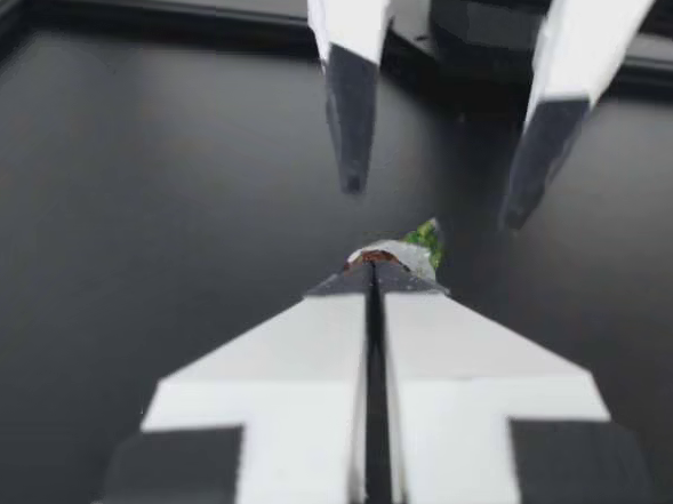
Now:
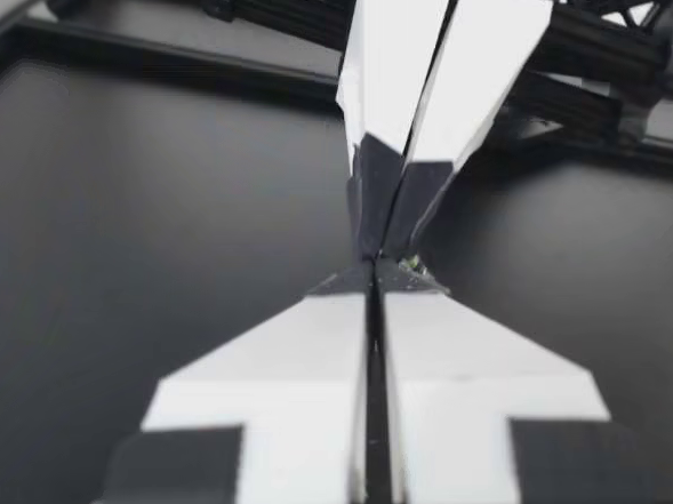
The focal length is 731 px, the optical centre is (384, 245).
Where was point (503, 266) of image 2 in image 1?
[536, 212]
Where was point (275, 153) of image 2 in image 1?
[295, 109]
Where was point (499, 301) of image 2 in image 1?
[534, 248]
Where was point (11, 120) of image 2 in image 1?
[28, 94]
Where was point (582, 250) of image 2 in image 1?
[618, 190]
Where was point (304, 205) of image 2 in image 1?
[327, 161]
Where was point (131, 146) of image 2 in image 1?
[149, 112]
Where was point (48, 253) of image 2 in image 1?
[72, 226]
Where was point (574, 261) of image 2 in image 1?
[610, 201]
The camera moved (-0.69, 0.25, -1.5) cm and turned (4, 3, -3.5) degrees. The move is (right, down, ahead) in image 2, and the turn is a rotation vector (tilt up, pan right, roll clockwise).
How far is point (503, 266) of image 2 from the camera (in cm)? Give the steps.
In image 1: (536, 212)
Lens distortion: small
Corrected for the turn = (536, 212) rotated by (-4, -3, 3.5) degrees = (497, 271)
Disparity in x = 497 - 503 = -6 px, too small to triangulate
Depth: about 49.9 cm
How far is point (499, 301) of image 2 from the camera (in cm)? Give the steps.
In image 1: (534, 248)
Lens distortion: small
Corrected for the turn = (534, 248) rotated by (-4, -3, 3.5) degrees = (493, 307)
Disparity in x = 493 - 499 = -6 px, too small to triangulate
Depth: about 47.2 cm
